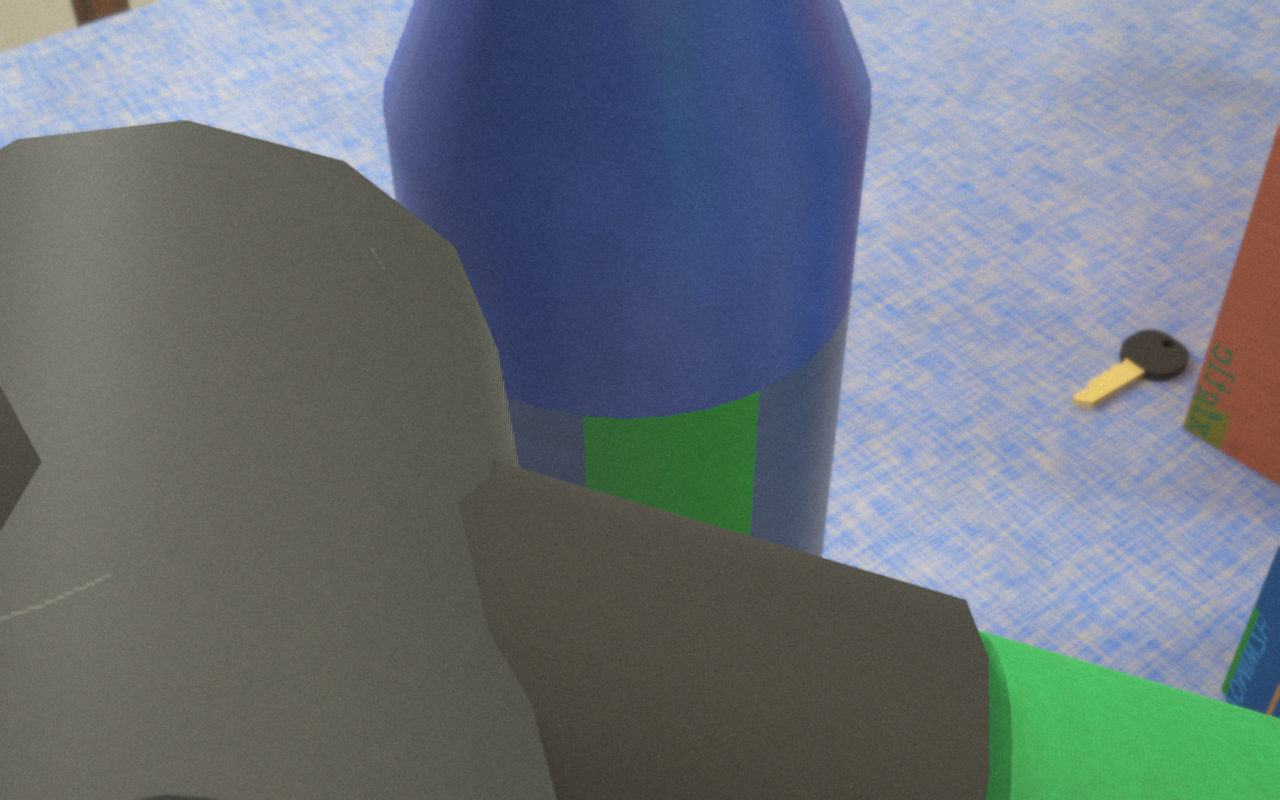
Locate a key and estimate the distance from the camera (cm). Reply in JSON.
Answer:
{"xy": [1137, 364], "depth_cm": 47.5}

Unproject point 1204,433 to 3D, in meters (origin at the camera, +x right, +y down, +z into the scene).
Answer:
(0.159, 0.009, 0.454)

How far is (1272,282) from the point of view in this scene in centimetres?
41.2

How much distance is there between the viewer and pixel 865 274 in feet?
1.68

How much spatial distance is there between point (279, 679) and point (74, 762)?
0.01 meters

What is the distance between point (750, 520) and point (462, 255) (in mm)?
71

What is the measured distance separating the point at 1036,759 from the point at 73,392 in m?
0.09

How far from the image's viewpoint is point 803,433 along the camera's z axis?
270mm

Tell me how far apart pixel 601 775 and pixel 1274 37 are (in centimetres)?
56.9

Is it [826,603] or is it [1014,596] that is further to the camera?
[1014,596]

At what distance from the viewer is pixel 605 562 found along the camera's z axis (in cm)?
13.8

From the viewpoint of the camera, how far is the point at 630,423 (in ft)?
0.82

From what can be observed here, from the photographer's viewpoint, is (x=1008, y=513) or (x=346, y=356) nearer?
(x=346, y=356)

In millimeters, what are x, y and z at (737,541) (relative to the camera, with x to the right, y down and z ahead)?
(9, 13, 150)

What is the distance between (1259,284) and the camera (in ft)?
1.36

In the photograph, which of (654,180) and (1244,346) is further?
(1244,346)

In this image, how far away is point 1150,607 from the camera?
41.3cm

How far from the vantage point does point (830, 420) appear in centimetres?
28.1
